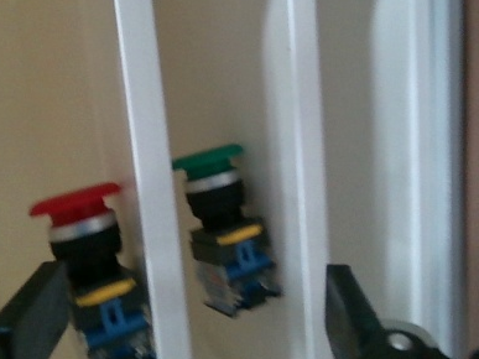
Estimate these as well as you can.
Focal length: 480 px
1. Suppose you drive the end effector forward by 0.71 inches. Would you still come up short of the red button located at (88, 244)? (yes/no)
Yes
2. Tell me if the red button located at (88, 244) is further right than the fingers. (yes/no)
No
